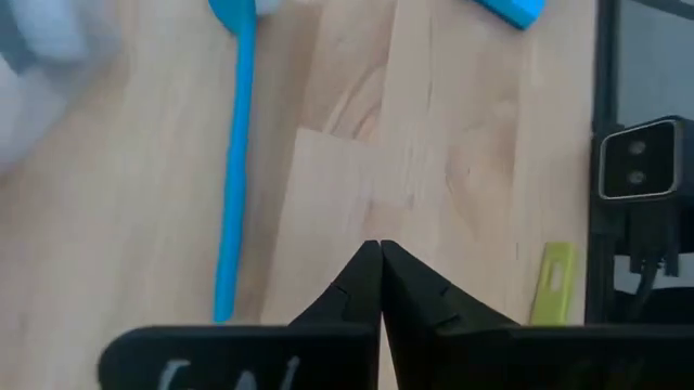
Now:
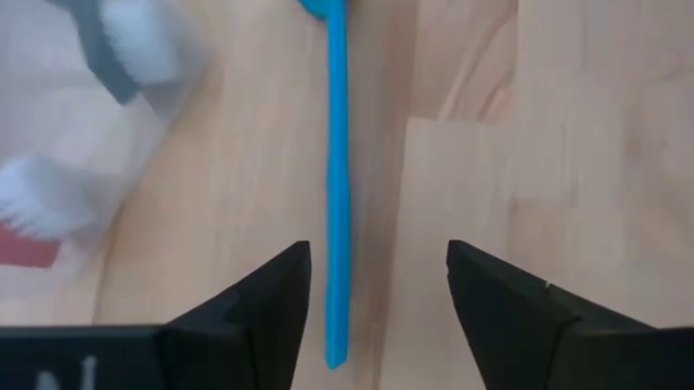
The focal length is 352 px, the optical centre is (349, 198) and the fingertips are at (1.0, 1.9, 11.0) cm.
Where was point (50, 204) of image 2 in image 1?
out of view
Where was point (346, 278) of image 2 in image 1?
[235, 255]
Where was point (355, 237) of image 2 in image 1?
[245, 223]
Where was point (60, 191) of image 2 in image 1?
out of view
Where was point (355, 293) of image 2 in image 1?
[242, 267]
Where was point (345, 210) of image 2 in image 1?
[239, 200]
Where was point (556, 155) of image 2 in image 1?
[402, 171]
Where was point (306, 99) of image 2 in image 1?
[212, 99]
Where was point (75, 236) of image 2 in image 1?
out of view
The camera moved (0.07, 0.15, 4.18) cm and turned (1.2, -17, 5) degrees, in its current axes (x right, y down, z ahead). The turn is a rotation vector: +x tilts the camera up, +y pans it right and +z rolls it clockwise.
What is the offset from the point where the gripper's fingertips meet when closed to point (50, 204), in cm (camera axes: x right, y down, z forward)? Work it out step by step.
Match in image 1: out of view, so can't triangulate
Depth ≈ 14.4 cm
Right of the camera ≈ -12.4 cm
Down from the camera ≈ 0.2 cm
Offset = (right, down, depth) - fingertips = (-12.4, 0.2, 14.4) - (1.0, 1.9, 11.0) = (-13.4, -1.7, 3.4) cm
Would the fingertips close on that exact spot? no
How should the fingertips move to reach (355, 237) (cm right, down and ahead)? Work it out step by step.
Match in image 1: (245, 223)
Lens distortion: small
Without the rotation = (245, 223) rotated by (-1.2, 17, -5) degrees = (355, 233)
Shift in y = 233 - 237 = -4 px, too small to triangulate
Depth ≈ 15.9 cm
Right of the camera = (x - centre x) * depth / focal length = (355 - 349) * 15.9 / 352 = 0.3 cm
Down from the camera = (y - centre y) * depth / focal length = (237 - 198) * 15.9 / 352 = 1.8 cm
Offset = (right, down, depth) - fingertips = (0.3, 1.8, 15.9) - (1.0, 1.9, 11.0) = (-0.7, -0.1, 4.9) cm
Would the fingertips close on that exact spot? no
